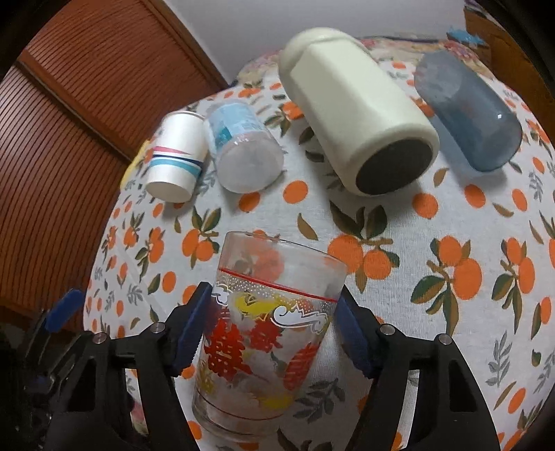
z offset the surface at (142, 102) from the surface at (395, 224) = 21in
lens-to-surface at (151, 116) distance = 28in
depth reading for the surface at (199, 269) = 7in
